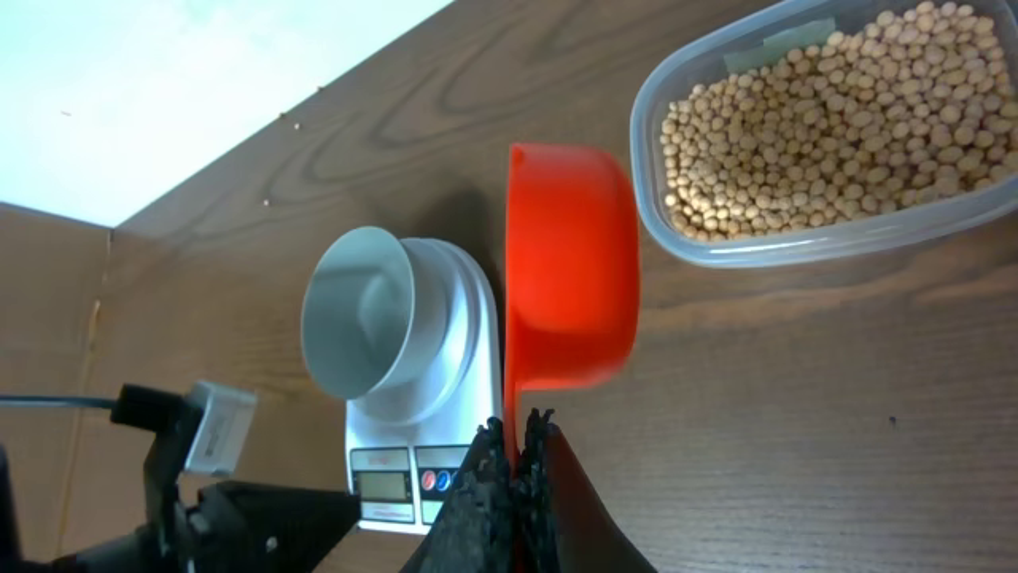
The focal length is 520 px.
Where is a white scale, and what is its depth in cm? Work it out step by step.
Location: (415, 420)
Endpoints: (383, 531), (473, 259)
Size in pixels = sqrt((473 - 383)^2 + (531 - 259)^2) = 287 px
Physical size: about 21.8 cm
Distance = focal length * physical size / size in pixels = 520 * 21.8 / 287 = 39.5 cm
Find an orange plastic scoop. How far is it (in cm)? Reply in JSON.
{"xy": [570, 209], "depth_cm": 9.7}
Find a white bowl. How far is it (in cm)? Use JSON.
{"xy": [373, 317], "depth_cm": 40.6}
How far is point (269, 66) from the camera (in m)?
0.560
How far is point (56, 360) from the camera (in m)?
0.838
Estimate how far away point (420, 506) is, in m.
0.373
